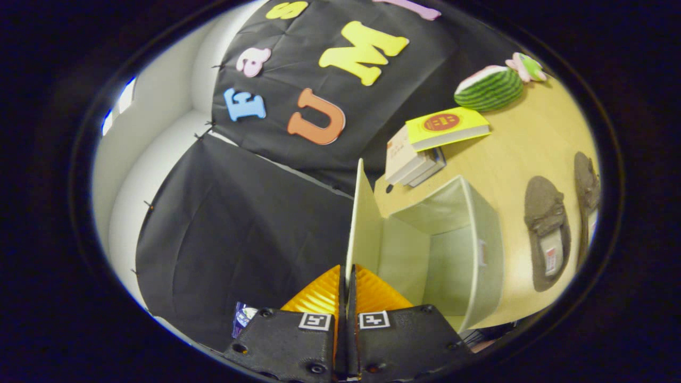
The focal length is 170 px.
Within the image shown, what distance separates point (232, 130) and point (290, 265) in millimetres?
1242

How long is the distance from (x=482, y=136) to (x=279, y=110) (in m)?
1.040

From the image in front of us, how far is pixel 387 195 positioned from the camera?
850 millimetres

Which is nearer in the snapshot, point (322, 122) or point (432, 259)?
point (432, 259)

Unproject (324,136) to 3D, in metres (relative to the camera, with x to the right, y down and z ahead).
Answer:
(-0.122, -0.407, 0.937)

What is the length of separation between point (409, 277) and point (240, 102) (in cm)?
140.8

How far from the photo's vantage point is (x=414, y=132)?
20.08 inches

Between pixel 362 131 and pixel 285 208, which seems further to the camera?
pixel 285 208

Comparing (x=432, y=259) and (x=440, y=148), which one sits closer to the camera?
(x=432, y=259)

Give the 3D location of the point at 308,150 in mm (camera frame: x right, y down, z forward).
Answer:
(-240, -347, 1052)

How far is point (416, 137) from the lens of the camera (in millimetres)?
485

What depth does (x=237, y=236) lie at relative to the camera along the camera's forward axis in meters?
0.887

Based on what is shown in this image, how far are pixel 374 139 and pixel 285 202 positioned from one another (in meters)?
0.686

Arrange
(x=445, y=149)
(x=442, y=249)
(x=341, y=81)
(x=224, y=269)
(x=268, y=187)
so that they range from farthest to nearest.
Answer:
(x=268, y=187) → (x=224, y=269) → (x=341, y=81) → (x=445, y=149) → (x=442, y=249)

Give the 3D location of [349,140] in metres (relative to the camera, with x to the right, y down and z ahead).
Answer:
(0.020, -0.368, 0.911)

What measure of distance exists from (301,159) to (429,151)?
843 mm

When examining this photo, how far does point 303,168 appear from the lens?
118.4 cm

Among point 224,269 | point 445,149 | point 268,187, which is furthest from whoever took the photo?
point 268,187

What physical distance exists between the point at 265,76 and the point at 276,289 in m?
1.453

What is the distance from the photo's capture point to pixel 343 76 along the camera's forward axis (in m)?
0.634

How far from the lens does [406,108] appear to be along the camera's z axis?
679mm

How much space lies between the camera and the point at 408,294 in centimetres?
29.7

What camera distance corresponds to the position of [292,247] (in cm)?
97.7
